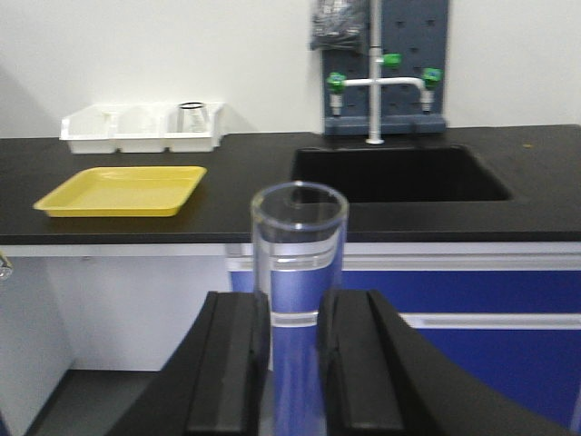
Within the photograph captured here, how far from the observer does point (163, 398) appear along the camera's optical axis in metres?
0.078

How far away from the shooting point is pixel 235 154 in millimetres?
1356

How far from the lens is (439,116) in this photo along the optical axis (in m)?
1.459

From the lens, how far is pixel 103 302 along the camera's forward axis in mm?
1414

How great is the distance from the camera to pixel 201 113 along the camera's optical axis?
56.49 inches

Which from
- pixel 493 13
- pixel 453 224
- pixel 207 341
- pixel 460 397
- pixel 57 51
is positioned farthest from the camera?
pixel 57 51

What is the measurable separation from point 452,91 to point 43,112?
1405 millimetres

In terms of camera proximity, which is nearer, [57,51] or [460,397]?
[460,397]

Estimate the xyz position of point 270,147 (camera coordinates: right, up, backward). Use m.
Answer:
(-0.067, 0.179, -1.419)

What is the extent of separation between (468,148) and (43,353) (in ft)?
4.740

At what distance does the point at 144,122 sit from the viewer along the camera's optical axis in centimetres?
155.9

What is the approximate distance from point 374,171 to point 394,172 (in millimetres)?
61

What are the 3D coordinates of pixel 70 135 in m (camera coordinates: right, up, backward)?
(-0.683, 0.211, -1.395)

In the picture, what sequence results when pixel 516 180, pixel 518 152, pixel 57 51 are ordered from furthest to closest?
pixel 57 51
pixel 518 152
pixel 516 180

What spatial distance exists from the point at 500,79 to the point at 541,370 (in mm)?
899

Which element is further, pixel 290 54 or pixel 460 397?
pixel 290 54

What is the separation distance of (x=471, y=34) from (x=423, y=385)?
154.0 cm

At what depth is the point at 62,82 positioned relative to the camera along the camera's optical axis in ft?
5.051

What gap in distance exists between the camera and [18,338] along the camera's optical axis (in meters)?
1.312

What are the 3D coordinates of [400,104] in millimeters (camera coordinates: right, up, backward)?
(361, 327, -1483)

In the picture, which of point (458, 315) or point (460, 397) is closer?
point (460, 397)

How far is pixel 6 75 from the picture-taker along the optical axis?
153.8cm

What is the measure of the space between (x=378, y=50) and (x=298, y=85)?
0.313 m
